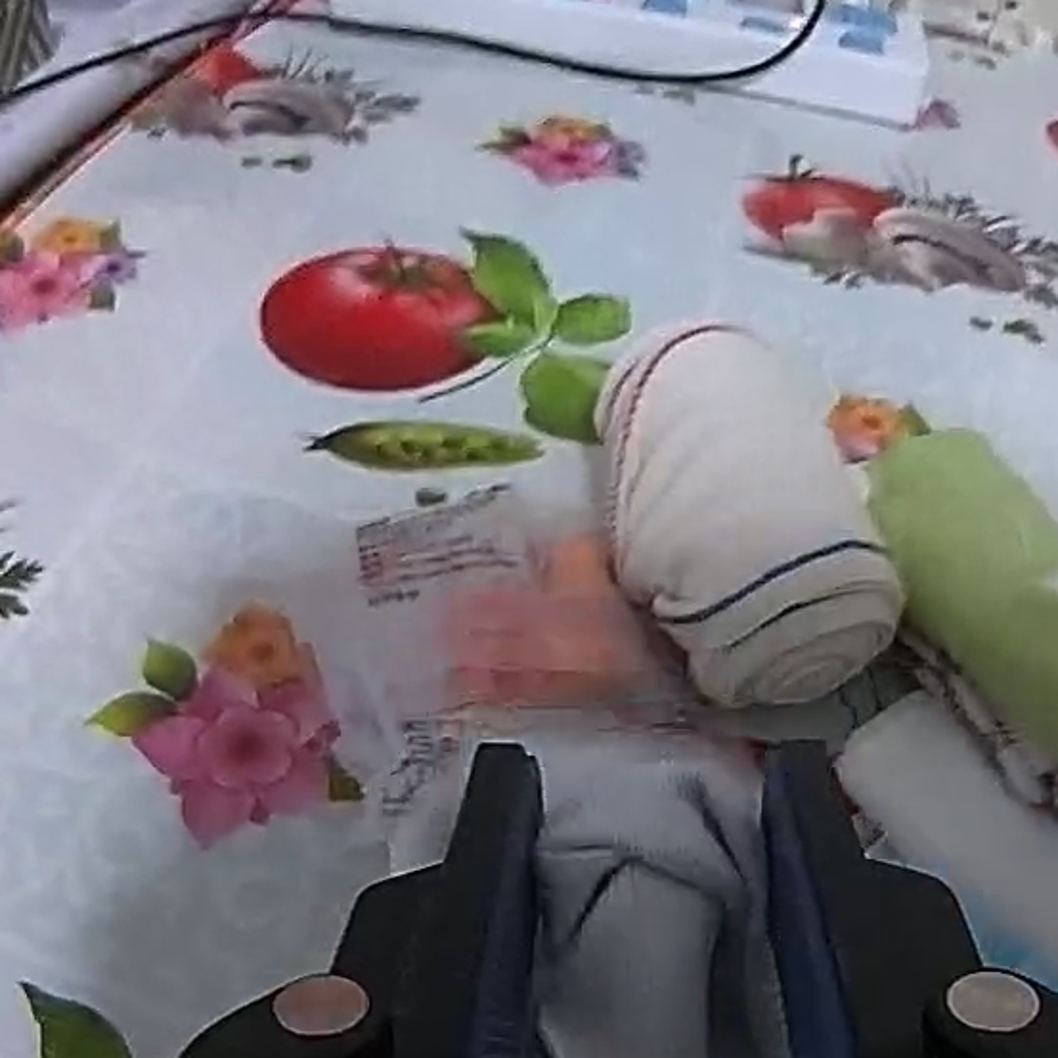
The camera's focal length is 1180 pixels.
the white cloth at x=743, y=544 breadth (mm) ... 49
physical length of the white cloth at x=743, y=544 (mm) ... 81
